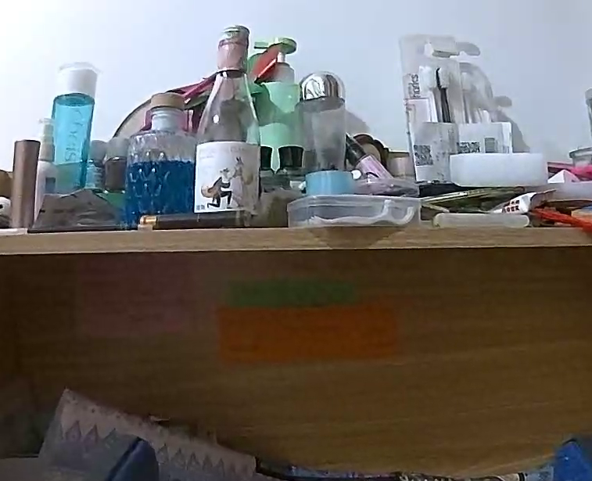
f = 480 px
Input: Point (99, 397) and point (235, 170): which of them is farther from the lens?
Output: Point (99, 397)
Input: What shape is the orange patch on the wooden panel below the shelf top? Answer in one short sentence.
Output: The orange patch is roughly a rectangle.
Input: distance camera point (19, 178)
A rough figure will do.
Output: 34 cm
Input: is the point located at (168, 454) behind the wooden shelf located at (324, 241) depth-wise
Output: Yes
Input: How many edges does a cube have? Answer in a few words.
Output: Twelve edges
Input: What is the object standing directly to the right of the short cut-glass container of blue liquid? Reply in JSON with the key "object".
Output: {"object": "glass bottle with a pink cap and a white label"}
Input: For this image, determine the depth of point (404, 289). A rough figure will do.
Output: 55 cm
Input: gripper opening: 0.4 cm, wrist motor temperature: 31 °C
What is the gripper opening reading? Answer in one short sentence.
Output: The gripper opening reads 0.4 cm.
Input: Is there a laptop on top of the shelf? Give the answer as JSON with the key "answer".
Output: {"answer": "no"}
